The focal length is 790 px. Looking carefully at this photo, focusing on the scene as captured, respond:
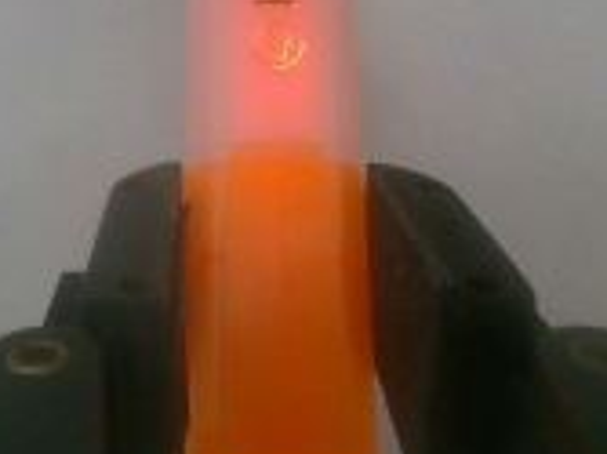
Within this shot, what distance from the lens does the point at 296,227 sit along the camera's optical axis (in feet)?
0.29

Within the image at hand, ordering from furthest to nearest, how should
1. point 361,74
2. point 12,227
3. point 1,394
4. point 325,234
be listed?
point 361,74
point 12,227
point 325,234
point 1,394

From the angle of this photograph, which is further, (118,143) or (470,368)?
(118,143)

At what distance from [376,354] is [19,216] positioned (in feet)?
0.26

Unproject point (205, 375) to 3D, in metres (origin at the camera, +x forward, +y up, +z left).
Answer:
(0.082, -0.015, 0.010)

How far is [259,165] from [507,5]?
0.10 m

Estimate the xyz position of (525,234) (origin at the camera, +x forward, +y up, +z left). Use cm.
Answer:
(15.5, -0.1, -4.1)

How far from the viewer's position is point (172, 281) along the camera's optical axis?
0.08m

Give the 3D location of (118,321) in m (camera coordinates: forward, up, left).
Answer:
(0.073, -0.009, 0.017)

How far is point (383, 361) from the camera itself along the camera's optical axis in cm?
8.7

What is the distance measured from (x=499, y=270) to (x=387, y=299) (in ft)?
0.04

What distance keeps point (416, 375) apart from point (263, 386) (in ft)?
0.05

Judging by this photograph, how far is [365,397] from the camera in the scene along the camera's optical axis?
83 mm

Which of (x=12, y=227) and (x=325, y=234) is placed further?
(x=12, y=227)

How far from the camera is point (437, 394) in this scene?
0.08m

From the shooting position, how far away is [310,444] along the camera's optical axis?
0.263 ft

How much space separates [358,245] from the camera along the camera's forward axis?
0.09m

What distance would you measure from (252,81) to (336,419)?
0.125 feet

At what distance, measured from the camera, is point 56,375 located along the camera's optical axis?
2.62 inches

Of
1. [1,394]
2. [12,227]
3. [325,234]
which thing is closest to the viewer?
[1,394]

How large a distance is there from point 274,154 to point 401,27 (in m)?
0.09

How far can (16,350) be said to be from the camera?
69 millimetres

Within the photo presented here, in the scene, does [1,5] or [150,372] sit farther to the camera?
[1,5]
